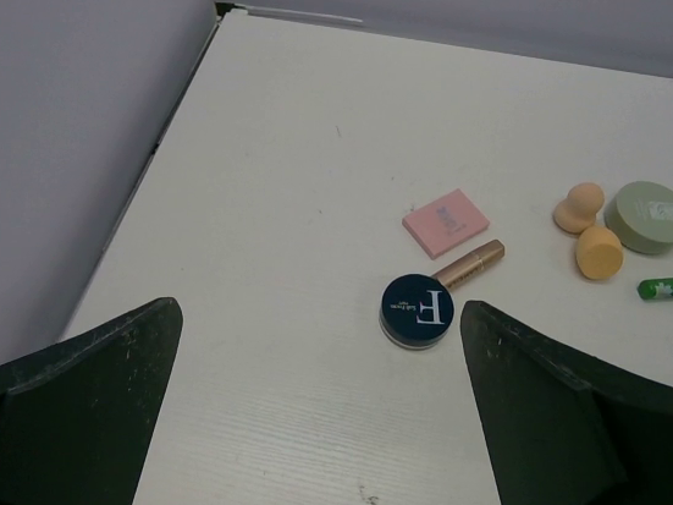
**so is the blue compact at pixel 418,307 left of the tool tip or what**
No.

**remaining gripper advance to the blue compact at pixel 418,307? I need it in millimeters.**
146 millimeters.

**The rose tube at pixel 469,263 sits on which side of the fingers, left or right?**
Right.

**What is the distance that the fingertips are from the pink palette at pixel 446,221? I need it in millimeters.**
353 millimeters.

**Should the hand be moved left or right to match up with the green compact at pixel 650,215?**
Right.

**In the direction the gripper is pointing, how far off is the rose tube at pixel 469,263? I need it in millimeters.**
195 millimeters.

